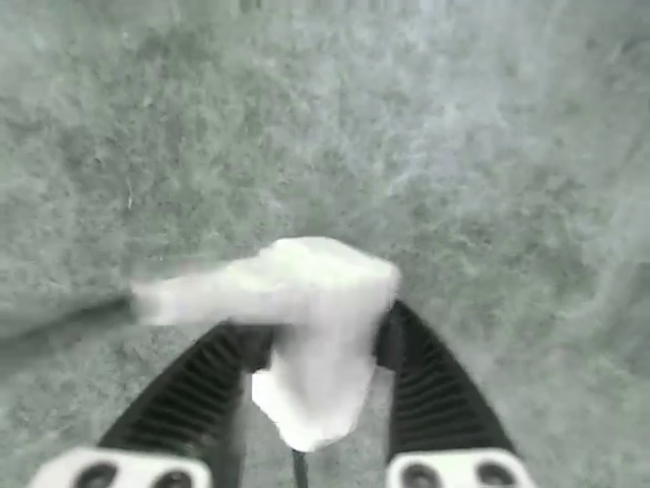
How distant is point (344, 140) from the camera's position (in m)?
0.122

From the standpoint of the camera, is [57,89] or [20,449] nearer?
[57,89]

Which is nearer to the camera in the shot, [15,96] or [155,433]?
[155,433]

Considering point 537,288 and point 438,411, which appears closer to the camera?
point 438,411

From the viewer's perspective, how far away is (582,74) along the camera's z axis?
116 millimetres

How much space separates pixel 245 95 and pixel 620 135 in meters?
0.097

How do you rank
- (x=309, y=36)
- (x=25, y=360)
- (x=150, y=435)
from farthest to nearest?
(x=25, y=360), (x=309, y=36), (x=150, y=435)

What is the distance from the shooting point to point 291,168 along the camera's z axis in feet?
0.409

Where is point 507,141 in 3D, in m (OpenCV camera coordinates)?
(0.049, -0.025, 0.121)

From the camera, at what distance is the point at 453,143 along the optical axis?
121 millimetres

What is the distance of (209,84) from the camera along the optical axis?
0.121 m

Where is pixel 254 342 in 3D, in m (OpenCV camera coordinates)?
(-0.016, 0.025, 0.111)

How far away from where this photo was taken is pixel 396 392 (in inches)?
3.74

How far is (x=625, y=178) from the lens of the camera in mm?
121

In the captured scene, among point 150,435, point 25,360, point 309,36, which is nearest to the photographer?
point 150,435

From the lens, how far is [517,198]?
12.4 centimetres

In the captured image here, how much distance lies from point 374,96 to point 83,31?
0.252 ft

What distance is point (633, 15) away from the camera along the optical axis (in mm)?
113

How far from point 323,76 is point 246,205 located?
4.0cm

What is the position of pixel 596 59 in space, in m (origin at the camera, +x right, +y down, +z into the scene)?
(0.069, -0.045, 0.115)

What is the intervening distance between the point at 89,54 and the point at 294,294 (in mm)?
82

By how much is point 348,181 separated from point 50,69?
0.084 metres

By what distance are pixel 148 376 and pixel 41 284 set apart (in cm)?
4.2
